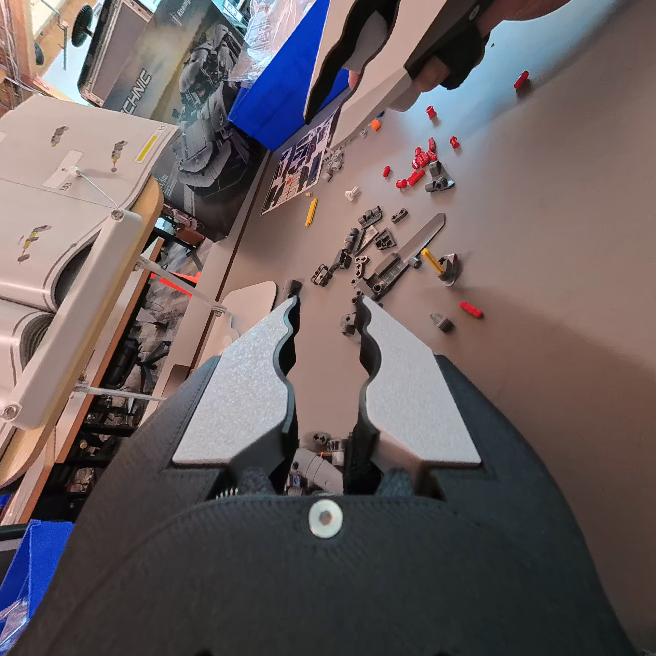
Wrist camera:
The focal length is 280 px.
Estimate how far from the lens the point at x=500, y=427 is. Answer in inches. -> 2.7 in.
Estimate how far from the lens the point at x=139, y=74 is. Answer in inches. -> 18.7 in.
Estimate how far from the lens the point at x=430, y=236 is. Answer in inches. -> 8.6 in.
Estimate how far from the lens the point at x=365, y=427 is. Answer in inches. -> 2.8 in.
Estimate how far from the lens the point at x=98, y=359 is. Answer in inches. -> 57.2 in.
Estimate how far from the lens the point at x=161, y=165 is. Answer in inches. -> 20.2 in.
